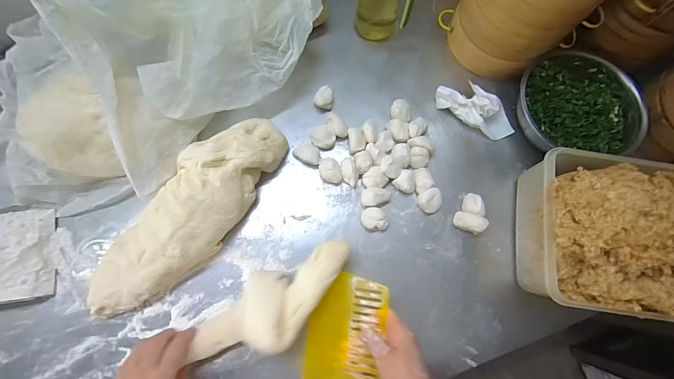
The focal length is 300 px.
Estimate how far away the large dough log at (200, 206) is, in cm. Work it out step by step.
Opposite edges: (258, 118), (107, 317)
Real size ≈ 37.3 cm
Size in the image = √((258 − 107)² + (317 − 118)²) = 250 px
Depth = focal length × real size ÷ size in the image = 300 × 37.3 ÷ 250 = 44.8 cm
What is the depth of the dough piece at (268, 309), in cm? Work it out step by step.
Opposite edges: (187, 362), (347, 243)
Real size ≈ 26.3 cm
Size in the image = √((347 − 187)² + (362 − 243)²) = 199 px
Depth = focal length × real size ÷ size in the image = 300 × 26.3 ÷ 199 = 39.6 cm
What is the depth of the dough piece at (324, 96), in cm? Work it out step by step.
Opposite edges: (324, 85), (324, 109)
Real size ≈ 4.3 cm
Size in the image = 109 − 85 = 24 px
Depth = focal length × real size ÷ size in the image = 300 × 4.3 ÷ 24 = 53.8 cm
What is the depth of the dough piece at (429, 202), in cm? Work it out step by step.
Opposite edges: (430, 188), (430, 214)
Real size ≈ 4.2 cm
Size in the image = 214 − 188 = 26 px
Depth = focal length × real size ÷ size in the image = 300 × 4.2 ÷ 26 = 48.5 cm
